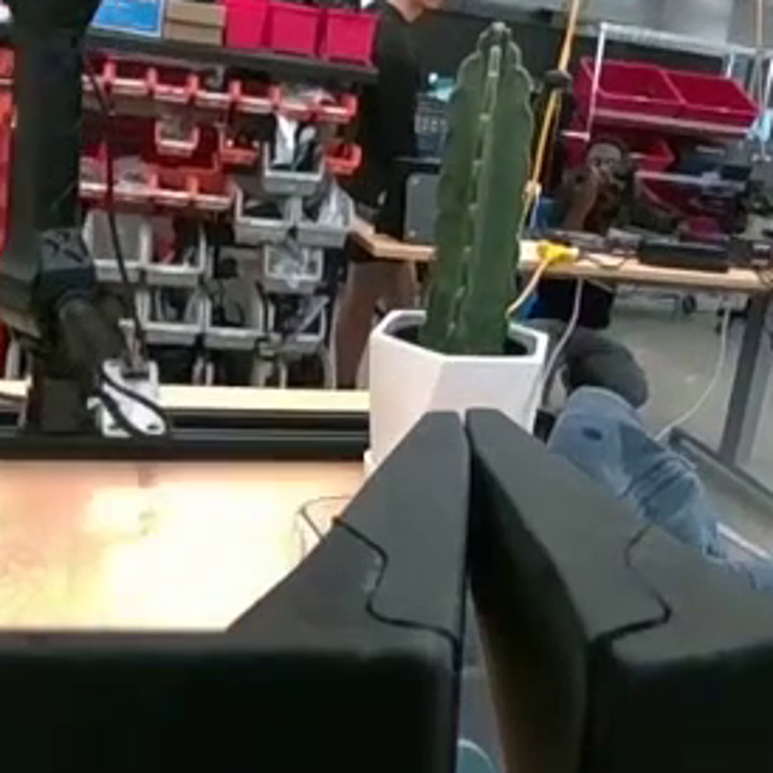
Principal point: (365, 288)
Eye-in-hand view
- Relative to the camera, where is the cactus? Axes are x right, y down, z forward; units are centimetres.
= (9.0, -13.7, 66.0)
